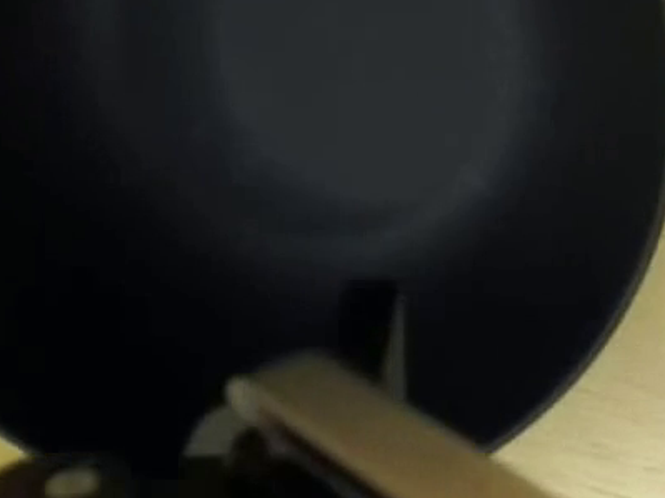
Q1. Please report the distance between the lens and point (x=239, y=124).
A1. approximately 30 centimeters

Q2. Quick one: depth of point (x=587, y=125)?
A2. approximately 25 centimeters

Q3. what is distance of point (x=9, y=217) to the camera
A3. approximately 28 centimeters

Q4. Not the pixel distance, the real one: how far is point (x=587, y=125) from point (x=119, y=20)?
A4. approximately 11 centimeters

